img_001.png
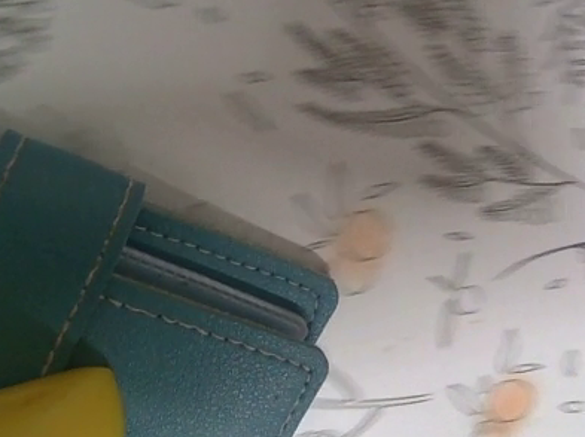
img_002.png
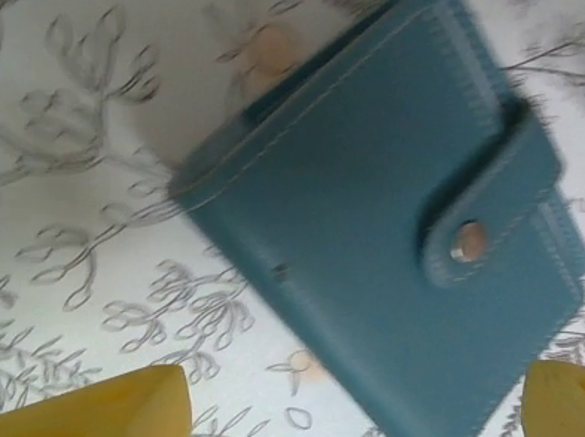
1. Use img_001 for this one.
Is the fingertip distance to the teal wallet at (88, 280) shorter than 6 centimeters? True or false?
true
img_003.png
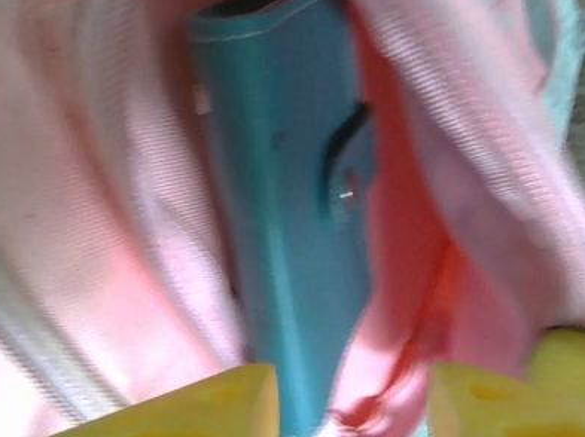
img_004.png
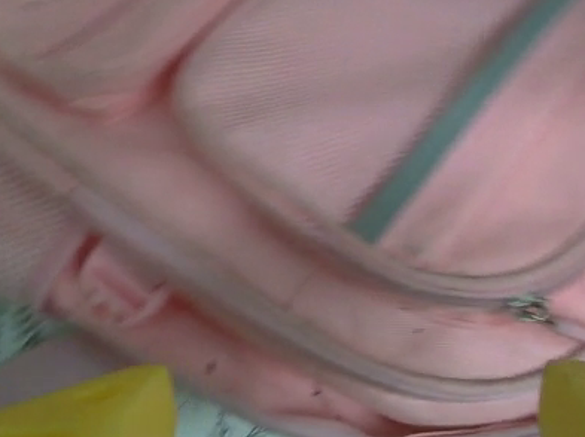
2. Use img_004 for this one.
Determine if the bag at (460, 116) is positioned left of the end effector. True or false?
false
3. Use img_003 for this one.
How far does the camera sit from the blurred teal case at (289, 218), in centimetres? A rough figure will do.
14
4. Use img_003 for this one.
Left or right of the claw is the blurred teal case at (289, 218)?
left
